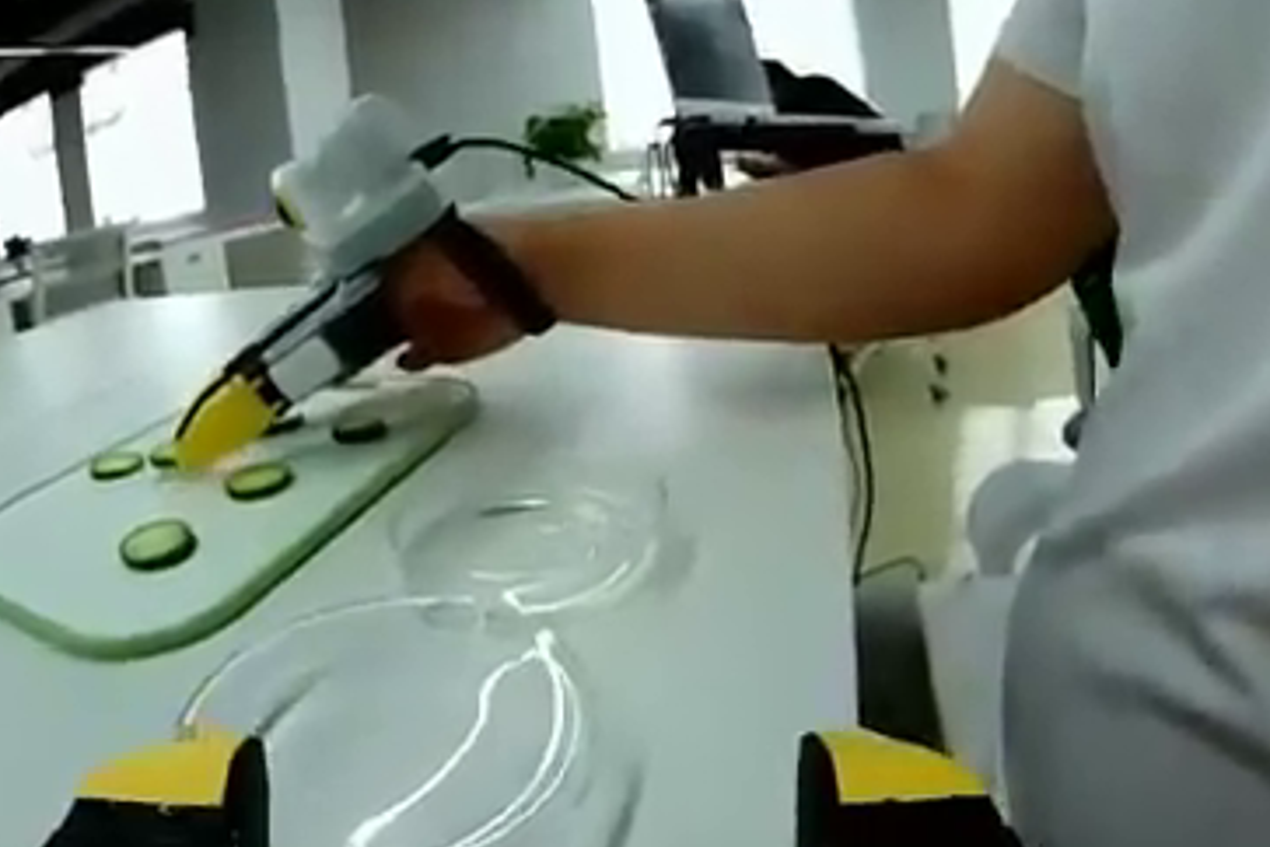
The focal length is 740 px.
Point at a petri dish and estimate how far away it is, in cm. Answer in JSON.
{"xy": [533, 544], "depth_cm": 26.5}
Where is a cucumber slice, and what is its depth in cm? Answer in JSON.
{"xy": [152, 544], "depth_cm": 26.4}
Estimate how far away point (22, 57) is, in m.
4.742
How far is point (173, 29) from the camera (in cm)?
485.5
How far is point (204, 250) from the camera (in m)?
3.143
